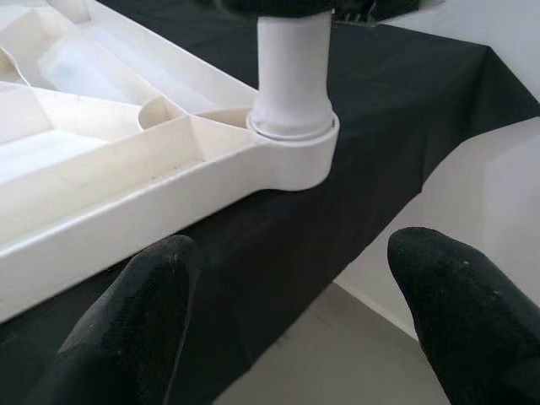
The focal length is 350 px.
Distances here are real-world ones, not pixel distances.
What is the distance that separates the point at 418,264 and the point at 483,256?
1.4cm

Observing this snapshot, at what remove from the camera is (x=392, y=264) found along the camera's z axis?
0.101 m

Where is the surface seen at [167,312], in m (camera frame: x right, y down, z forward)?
(-0.023, 0.024, 0.075)

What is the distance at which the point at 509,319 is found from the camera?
0.197 ft

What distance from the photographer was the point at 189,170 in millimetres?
182

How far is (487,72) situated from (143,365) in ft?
1.650

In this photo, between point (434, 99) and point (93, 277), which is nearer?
point (93, 277)

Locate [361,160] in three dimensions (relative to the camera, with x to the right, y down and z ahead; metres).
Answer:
(0.069, -0.033, 0.272)

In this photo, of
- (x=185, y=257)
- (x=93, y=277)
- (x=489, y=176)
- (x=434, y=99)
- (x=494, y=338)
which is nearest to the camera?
(x=494, y=338)

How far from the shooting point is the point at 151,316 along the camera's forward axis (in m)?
0.068

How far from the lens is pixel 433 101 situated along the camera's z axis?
1.159ft

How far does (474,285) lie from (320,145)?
15.3cm

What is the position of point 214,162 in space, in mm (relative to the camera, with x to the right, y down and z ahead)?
(-32, -22, 190)

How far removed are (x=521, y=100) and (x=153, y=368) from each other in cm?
51.4

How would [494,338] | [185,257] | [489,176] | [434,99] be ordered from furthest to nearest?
[489,176]
[434,99]
[185,257]
[494,338]

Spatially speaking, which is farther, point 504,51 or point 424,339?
point 504,51

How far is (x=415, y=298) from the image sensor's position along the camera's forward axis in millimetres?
85

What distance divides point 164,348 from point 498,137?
0.519 meters

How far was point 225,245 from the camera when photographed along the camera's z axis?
19.6cm

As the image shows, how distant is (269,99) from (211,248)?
3.69 inches

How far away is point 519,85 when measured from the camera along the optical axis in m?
0.420

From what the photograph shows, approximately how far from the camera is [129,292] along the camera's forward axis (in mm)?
69
